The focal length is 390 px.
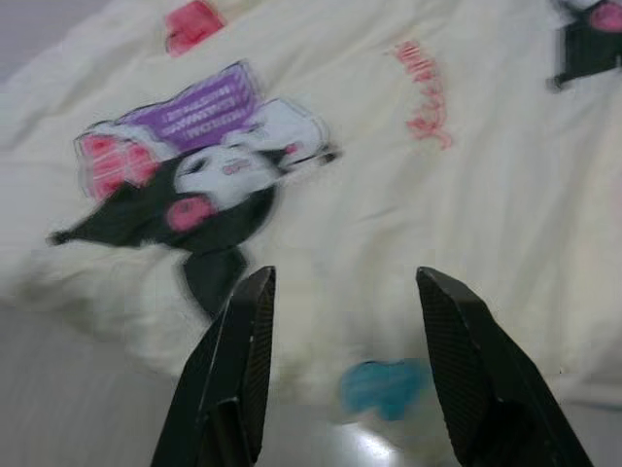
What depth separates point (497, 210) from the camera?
0.321 meters

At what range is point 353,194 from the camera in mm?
340

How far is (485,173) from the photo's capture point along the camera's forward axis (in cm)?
33.5

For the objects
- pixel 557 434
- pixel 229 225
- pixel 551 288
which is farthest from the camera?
pixel 229 225

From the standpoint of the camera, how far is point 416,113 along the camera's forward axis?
36.5 cm

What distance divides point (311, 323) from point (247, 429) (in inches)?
9.80

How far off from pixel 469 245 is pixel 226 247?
200mm

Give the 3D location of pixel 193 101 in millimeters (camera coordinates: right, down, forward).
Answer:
(-119, -130, 400)

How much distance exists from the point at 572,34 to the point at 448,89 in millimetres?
132

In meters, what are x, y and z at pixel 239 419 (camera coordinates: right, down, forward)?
(-0.013, 0.033, 0.069)

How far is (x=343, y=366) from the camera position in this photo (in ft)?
1.036

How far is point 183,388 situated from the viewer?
0.070 m

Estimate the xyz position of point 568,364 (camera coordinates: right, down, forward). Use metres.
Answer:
(0.186, 0.097, 0.289)

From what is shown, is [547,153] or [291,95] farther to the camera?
[291,95]

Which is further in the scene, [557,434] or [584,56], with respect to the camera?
[584,56]

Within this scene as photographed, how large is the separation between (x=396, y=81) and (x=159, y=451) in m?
0.383

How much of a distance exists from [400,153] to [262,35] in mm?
213

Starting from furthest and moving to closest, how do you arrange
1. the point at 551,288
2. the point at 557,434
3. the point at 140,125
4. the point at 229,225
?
1. the point at 140,125
2. the point at 229,225
3. the point at 551,288
4. the point at 557,434

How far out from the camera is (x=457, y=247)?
1.034 ft

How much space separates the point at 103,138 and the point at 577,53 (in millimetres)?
462

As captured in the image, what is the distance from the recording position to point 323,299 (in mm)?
319

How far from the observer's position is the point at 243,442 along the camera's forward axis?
72mm
